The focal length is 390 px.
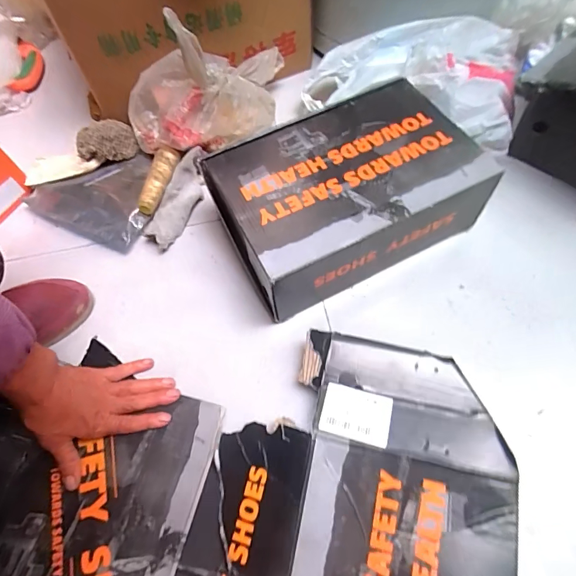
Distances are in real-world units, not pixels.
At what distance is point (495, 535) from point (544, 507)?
0.088 m

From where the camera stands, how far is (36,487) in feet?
1.383

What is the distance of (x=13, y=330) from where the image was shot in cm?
32.7

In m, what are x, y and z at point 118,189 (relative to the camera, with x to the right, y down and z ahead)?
(-0.268, -0.156, 0.610)

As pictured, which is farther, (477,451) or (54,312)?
(54,312)

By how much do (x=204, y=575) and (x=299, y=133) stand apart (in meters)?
0.518

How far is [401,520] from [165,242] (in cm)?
44.6

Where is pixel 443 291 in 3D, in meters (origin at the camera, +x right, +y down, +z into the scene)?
(0.209, 0.005, 0.519)

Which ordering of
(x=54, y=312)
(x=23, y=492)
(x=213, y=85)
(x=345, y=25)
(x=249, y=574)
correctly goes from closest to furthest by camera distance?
1. (x=249, y=574)
2. (x=23, y=492)
3. (x=54, y=312)
4. (x=213, y=85)
5. (x=345, y=25)

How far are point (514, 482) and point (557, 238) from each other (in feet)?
1.232

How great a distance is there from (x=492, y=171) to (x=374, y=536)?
42.5 centimetres

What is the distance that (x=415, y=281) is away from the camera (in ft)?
1.735

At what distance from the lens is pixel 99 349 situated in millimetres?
503

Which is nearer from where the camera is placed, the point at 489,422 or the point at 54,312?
the point at 489,422

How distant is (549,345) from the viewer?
18.87 inches

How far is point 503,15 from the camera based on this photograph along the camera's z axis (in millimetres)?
660

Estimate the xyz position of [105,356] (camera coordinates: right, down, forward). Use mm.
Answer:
(-235, 88, 495)

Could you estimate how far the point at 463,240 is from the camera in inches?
21.86

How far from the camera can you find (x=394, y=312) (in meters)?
0.513

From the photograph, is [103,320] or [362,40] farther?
[362,40]

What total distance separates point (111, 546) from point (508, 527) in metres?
0.391

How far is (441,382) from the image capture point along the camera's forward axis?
0.418 metres

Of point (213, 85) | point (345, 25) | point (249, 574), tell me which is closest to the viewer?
point (249, 574)
